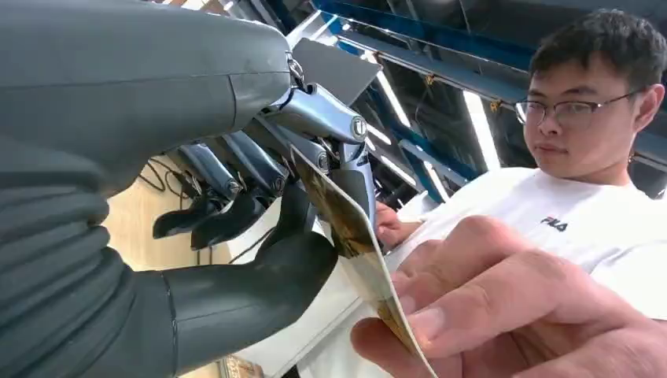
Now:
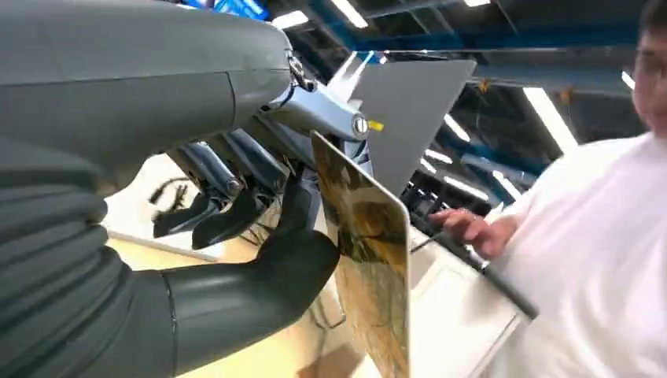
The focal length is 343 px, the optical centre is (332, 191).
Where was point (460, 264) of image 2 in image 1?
hidden
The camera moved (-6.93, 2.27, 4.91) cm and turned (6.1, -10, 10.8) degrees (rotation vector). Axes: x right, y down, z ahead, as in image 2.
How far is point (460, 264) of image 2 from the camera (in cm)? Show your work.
In image 1: hidden, so can't triangulate
Depth by eye: about 42.0 cm
